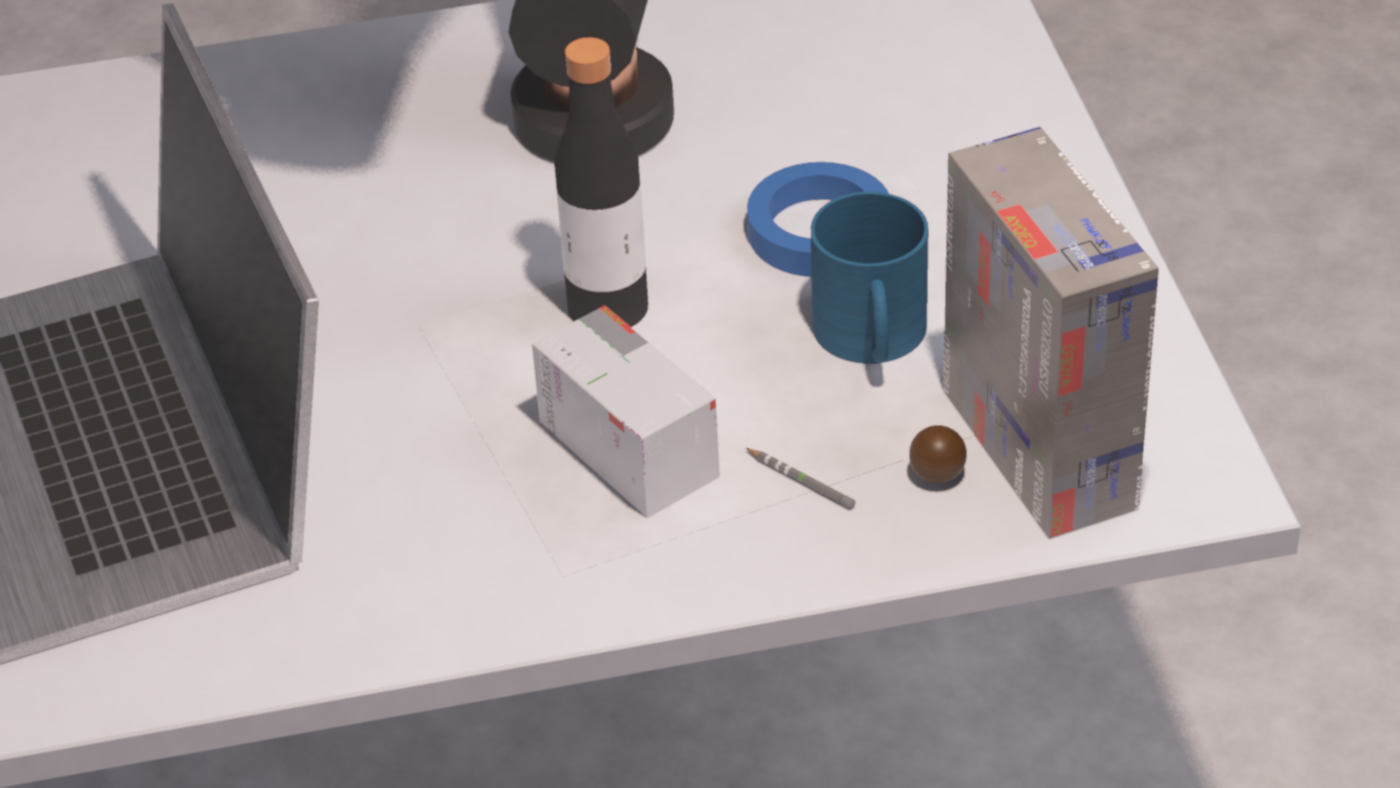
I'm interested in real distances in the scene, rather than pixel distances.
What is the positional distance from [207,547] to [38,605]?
117 mm

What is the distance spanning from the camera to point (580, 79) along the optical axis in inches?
78.60

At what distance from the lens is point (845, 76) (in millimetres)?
2353

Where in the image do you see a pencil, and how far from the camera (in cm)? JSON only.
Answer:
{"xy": [803, 478], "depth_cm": 200.1}

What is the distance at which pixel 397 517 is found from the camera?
1998 mm

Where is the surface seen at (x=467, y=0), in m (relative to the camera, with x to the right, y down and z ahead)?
(-0.285, -0.482, 3.576)

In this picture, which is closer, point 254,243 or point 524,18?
point 254,243

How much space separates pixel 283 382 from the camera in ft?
6.24

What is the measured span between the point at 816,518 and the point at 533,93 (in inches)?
19.50

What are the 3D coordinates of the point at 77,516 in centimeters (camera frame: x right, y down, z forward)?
(-42.6, 8.4, 199.4)

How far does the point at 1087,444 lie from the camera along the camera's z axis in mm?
1910

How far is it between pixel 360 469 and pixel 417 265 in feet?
0.73

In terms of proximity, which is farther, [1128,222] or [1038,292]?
[1128,222]

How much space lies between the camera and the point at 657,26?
241.5 cm

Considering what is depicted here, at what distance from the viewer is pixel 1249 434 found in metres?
2.02

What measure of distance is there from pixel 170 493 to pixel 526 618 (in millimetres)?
275

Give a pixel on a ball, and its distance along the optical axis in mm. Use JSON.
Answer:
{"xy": [937, 454], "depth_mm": 1974}

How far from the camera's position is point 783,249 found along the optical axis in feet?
7.08
